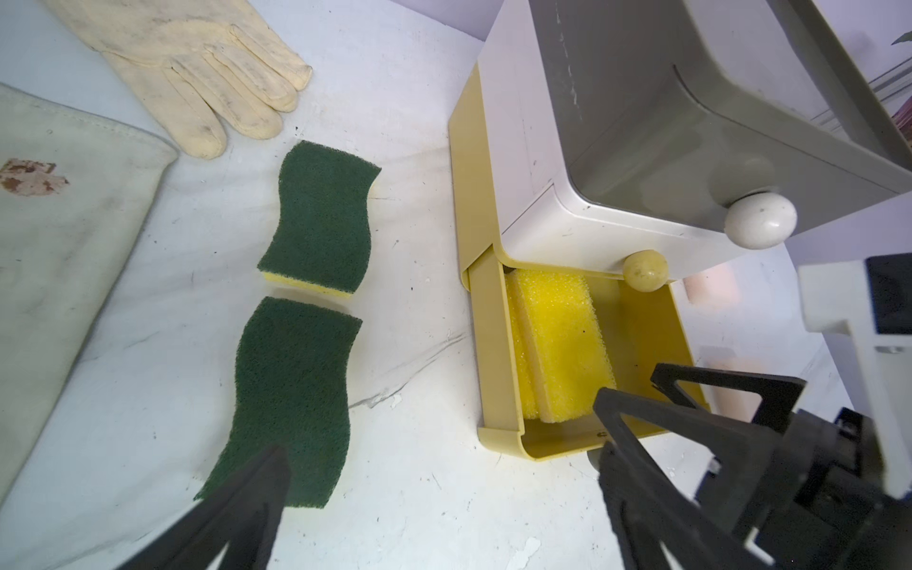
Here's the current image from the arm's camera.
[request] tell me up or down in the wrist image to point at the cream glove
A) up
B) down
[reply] A
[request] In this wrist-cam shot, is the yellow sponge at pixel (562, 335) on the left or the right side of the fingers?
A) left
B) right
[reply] B
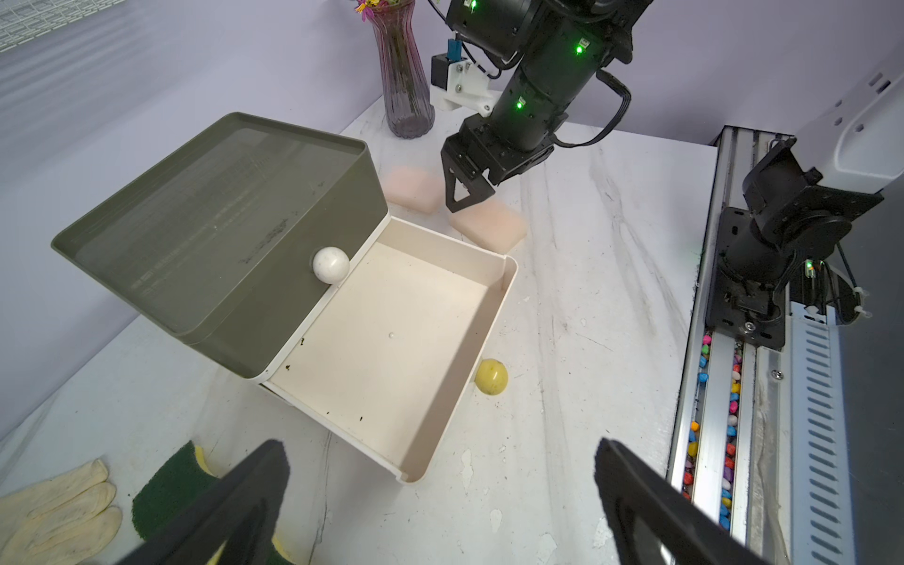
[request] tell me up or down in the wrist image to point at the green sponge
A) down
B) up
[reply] A
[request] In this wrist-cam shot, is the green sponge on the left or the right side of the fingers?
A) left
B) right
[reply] A
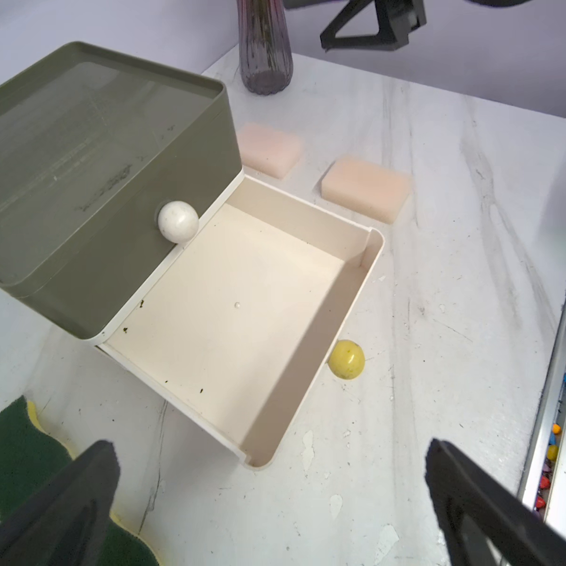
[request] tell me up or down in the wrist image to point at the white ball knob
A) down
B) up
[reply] B
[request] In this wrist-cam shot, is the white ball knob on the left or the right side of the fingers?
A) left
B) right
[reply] A
